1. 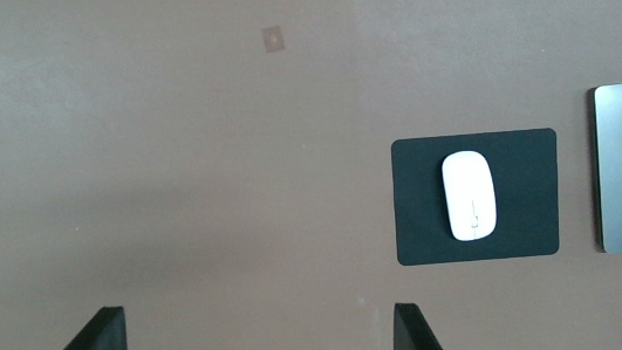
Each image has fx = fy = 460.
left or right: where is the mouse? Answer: right
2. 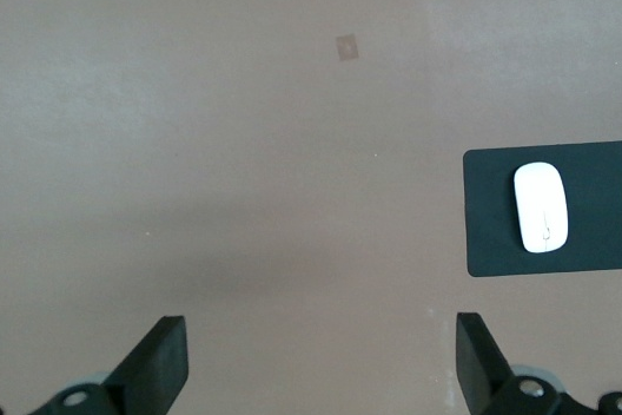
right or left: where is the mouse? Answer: right
